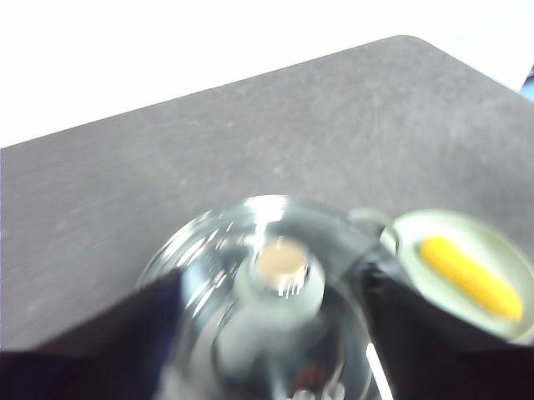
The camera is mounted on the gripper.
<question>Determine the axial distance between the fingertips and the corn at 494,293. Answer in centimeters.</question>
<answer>27.0 cm</answer>
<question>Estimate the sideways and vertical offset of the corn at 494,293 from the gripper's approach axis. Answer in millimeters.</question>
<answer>right: 262 mm, down: 190 mm</answer>
